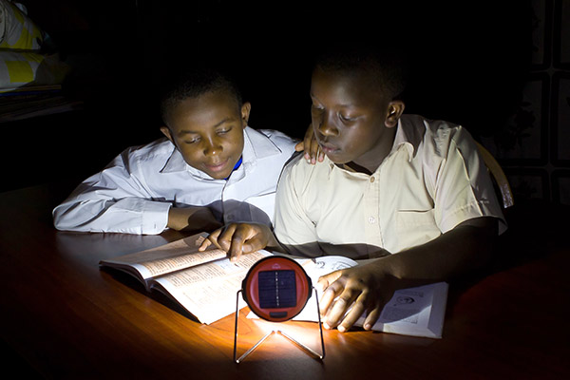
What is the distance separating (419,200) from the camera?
4.58 feet

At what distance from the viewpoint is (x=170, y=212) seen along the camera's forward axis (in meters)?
1.64

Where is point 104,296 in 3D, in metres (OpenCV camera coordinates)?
(-0.39, 0.23, 1.16)

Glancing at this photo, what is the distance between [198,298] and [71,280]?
0.38m

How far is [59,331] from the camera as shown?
3.39 ft

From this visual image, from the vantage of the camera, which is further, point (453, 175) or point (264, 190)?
point (264, 190)

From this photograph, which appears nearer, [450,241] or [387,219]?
[450,241]

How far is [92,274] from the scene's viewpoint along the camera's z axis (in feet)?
4.18

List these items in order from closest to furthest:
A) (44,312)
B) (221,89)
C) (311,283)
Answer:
(311,283) → (44,312) → (221,89)

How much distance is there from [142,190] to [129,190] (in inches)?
1.9

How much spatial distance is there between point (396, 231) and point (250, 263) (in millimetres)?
437

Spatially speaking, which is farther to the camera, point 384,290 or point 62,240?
point 62,240

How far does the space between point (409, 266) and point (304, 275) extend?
0.94 ft

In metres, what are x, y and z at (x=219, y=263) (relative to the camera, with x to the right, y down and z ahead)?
(-0.15, 0.17, 1.21)

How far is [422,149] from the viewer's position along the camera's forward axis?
138cm

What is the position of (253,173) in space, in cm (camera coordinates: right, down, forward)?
(-11, -6, 179)

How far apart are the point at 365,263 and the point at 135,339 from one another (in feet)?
1.58

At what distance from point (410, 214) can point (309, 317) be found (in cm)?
53

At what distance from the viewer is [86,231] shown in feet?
5.20

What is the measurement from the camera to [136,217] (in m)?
1.58

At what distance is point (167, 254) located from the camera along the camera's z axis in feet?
4.29

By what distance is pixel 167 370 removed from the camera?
0.88 meters

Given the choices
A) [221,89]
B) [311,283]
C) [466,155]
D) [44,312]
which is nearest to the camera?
[311,283]
